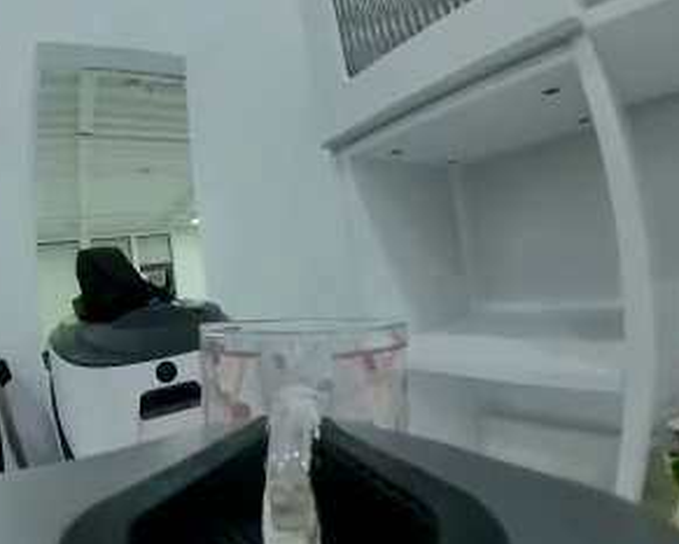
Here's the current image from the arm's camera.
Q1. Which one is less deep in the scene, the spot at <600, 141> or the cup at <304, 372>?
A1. The cup at <304, 372>.

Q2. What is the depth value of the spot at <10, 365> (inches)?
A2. About 41.0 inches.

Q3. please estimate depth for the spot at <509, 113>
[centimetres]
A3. About 31.8 centimetres.

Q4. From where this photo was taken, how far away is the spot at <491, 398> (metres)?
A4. About 0.552 metres.

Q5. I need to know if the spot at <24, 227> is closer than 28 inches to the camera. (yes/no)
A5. No.

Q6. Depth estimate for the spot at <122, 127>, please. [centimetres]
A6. About 247.7 centimetres.

